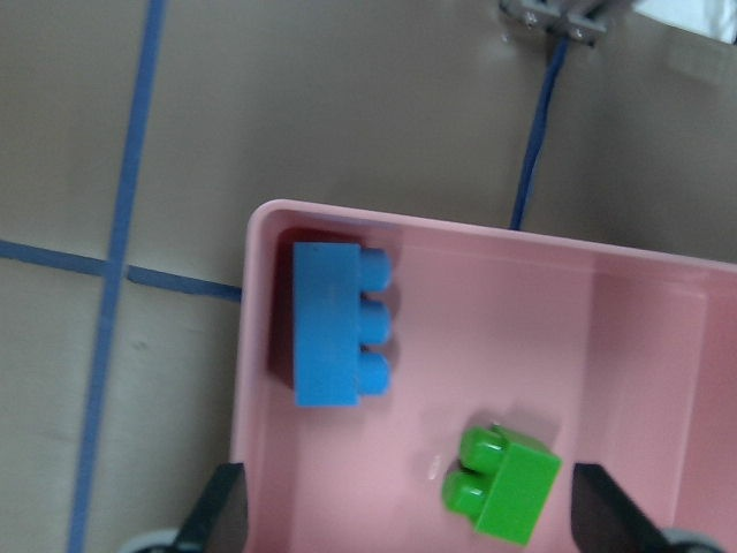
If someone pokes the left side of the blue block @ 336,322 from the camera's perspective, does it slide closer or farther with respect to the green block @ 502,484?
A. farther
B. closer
B

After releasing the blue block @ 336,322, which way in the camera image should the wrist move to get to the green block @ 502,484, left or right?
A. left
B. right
B

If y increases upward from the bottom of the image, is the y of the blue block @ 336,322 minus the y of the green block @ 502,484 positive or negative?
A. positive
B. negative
A

